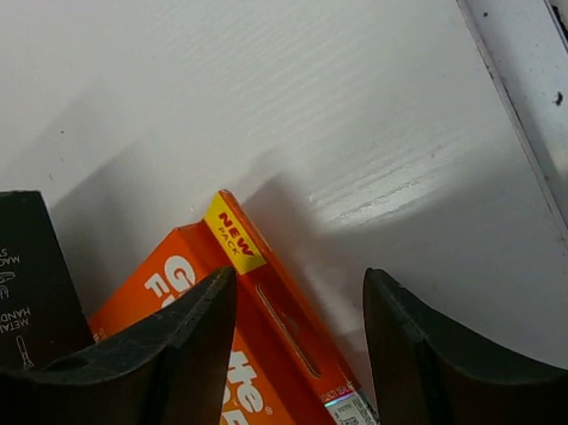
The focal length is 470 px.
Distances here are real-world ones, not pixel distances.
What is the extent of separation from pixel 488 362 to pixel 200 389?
5.8cm

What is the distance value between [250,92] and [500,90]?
82mm

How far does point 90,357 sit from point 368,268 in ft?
0.284

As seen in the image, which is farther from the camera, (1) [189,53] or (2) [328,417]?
(1) [189,53]

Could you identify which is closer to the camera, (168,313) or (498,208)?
(168,313)

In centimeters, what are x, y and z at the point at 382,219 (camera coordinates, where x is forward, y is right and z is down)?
(14.4, 3.0, 0.2)

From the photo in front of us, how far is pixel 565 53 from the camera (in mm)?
122

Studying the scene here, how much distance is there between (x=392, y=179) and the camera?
0.464 ft

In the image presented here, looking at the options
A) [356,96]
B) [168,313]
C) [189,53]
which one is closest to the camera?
[168,313]

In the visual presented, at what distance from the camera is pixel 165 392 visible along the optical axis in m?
0.076

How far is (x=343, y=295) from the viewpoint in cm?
15.4

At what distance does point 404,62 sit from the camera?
0.136 meters

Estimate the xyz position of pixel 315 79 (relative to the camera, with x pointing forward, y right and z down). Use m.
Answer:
(0.152, 0.010, -0.043)

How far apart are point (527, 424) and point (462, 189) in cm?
9.3

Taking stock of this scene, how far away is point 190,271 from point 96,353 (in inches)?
3.05

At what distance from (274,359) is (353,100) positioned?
8.5 centimetres

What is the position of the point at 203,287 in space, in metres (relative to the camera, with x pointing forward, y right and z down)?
(0.123, -0.021, 0.019)

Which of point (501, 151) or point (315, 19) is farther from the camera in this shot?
point (315, 19)

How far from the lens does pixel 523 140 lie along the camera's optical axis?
121 mm

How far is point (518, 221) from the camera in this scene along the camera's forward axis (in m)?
0.123

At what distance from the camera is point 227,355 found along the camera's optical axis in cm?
13.0

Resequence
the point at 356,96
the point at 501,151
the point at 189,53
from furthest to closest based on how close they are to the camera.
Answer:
the point at 189,53 → the point at 356,96 → the point at 501,151

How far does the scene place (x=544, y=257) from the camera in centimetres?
12.1
